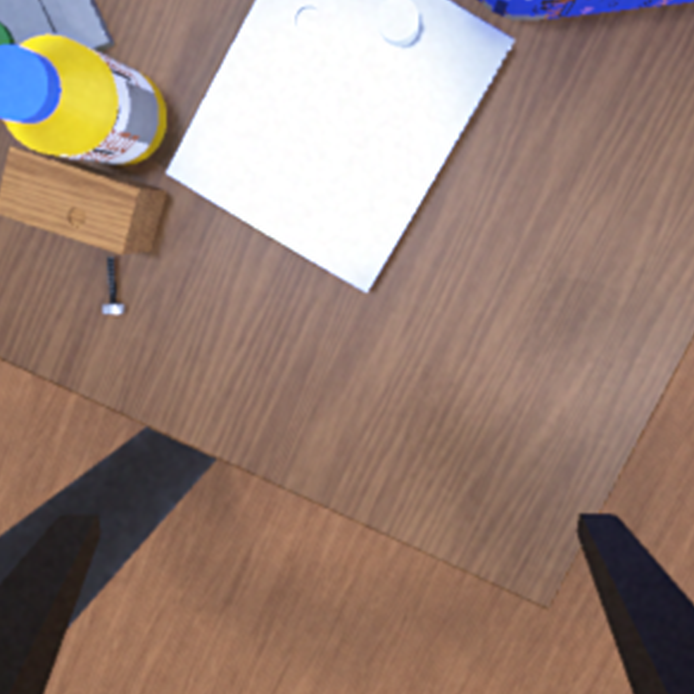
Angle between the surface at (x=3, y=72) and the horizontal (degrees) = 0
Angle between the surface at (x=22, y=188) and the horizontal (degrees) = 0
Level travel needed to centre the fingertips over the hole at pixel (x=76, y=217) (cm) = 17.3
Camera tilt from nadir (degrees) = 10
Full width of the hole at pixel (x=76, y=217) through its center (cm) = 1.0
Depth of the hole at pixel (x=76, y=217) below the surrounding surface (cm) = 0.3
